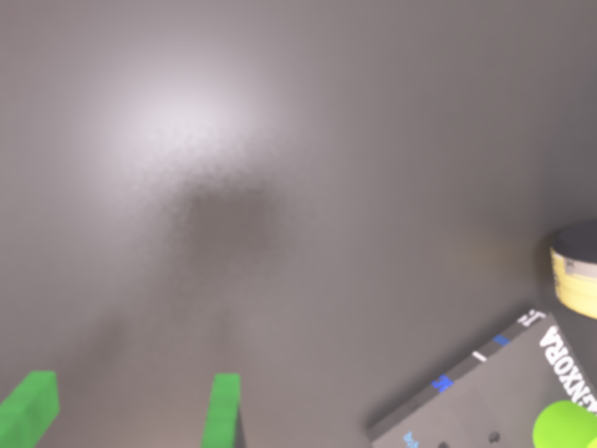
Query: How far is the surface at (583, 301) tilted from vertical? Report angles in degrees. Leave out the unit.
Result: 1
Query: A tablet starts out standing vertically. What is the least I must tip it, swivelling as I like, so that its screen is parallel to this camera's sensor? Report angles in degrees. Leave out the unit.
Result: 76
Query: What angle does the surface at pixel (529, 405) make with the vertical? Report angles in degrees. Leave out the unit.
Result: 90
